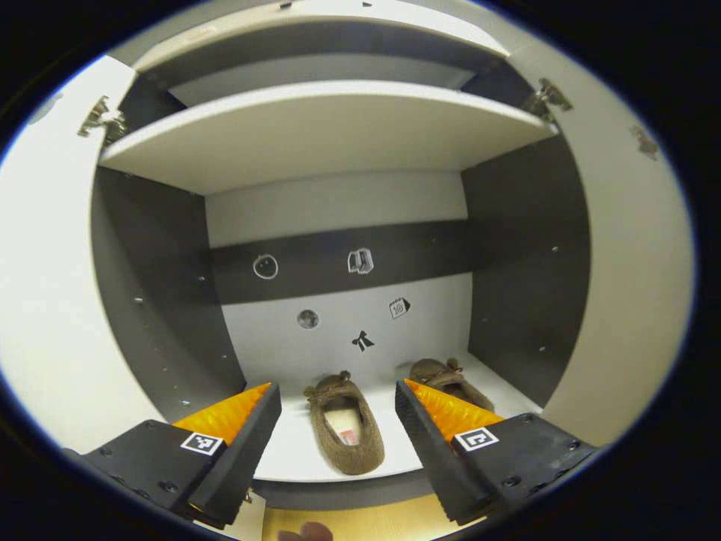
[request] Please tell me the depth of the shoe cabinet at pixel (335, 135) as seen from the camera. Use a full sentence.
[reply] In this image, the depth of the shoe cabinet at pixel (335, 135) is roughly 0.237m.
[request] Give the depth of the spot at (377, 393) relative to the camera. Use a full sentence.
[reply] From the look of it, the spot at (377, 393) is 0.372m from the camera.
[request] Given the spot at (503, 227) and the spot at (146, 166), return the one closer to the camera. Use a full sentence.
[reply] Of the spot at (503, 227) and the spot at (146, 166), the one in front from the camera's view is the spot at (146, 166).
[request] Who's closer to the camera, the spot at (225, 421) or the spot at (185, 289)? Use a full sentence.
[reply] Comparing the spot at (225, 421) with the spot at (185, 289), the nearer to the camera is the spot at (225, 421).
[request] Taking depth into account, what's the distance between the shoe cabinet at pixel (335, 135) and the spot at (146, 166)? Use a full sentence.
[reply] Between the shoe cabinet at pixel (335, 135) and the spot at (146, 166), the distance is 0.234m.
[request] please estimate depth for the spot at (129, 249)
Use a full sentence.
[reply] Along the camera's viewing axis, the spot at (129, 249) is 0.157m out.
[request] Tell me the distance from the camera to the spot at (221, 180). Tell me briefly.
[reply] The spot at (221, 180) sits 0.305m from the camera.
